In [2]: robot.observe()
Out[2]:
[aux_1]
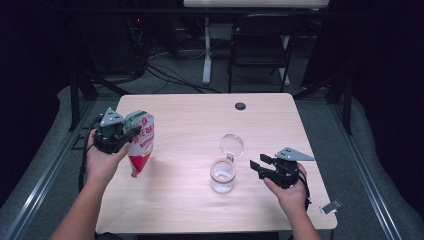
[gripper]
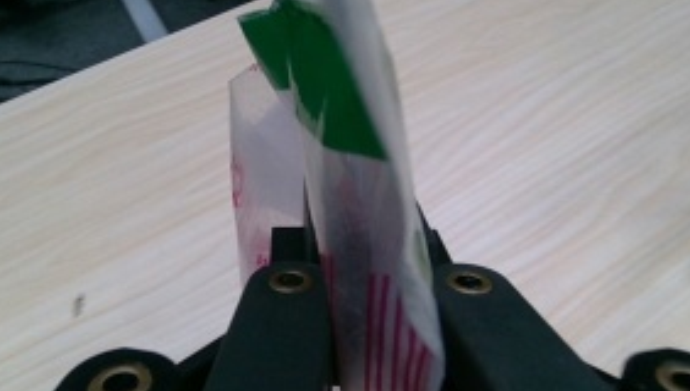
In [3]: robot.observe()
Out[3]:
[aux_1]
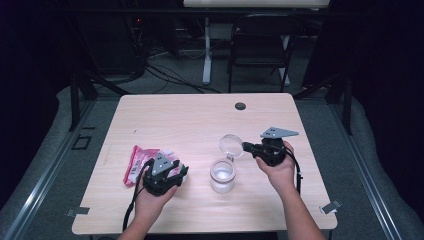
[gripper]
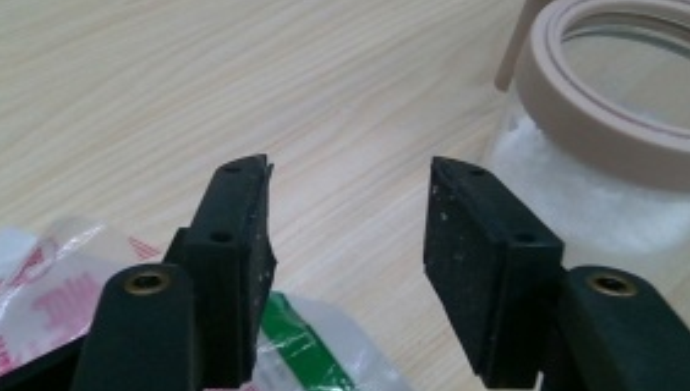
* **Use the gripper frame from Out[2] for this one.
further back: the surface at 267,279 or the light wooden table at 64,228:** The light wooden table at 64,228
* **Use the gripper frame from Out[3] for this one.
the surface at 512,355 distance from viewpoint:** 8.4 cm
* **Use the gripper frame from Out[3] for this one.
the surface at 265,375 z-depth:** 14.8 cm
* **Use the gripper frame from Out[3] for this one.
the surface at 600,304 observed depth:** 7.1 cm
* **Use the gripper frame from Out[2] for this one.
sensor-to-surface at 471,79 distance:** 42.3 cm
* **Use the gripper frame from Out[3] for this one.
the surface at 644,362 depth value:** 6.1 cm
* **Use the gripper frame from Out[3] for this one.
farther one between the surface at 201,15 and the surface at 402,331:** The surface at 201,15
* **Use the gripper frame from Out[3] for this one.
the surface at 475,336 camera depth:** 8.7 cm
